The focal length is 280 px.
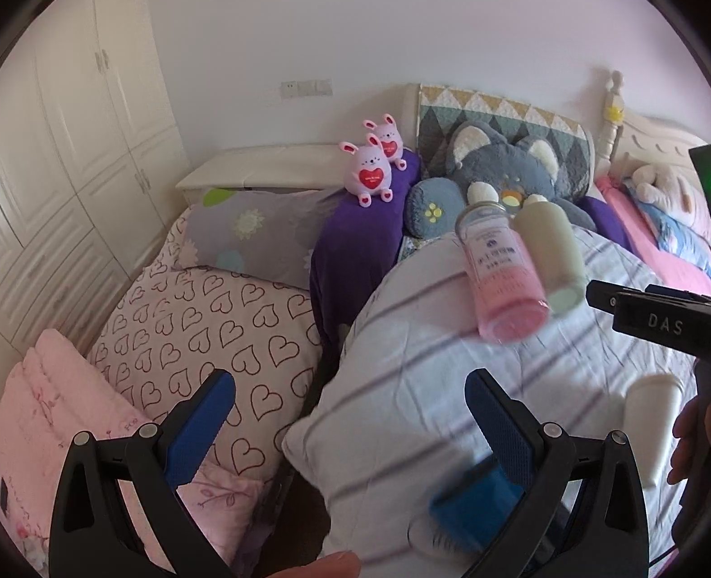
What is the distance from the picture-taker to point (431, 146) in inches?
32.80

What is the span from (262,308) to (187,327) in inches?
10.79

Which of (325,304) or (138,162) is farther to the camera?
(138,162)

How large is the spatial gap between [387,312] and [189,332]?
2.524 ft

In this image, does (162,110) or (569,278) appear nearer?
(569,278)

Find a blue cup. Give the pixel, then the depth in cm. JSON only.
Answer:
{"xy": [471, 504], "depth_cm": 10.6}

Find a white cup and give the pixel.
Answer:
(652, 422)

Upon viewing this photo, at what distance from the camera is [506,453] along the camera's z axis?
70 millimetres

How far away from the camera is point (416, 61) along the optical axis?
78.8 cm

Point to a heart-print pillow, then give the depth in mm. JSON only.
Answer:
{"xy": [210, 346], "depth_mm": 733}

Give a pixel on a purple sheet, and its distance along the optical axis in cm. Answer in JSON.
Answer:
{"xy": [354, 246], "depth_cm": 56.1}

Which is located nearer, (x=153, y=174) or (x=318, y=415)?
(x=318, y=415)

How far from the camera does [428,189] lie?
73.9 cm

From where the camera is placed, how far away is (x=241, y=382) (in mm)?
658

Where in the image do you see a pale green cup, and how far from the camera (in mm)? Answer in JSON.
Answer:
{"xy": [553, 251], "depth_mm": 218}

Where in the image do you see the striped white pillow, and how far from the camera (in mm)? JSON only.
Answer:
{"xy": [422, 378], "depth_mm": 207}

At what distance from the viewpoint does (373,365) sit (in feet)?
0.73

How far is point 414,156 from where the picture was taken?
32.73 inches

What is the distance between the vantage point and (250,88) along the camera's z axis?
1.04 metres

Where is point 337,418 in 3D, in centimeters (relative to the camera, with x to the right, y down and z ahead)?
(-1.4, 10.1, 20.0)

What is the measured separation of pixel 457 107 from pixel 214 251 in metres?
0.99

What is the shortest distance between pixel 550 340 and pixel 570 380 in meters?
0.04

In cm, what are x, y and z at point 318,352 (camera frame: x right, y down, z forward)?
(-9.6, 16.4, 70.1)
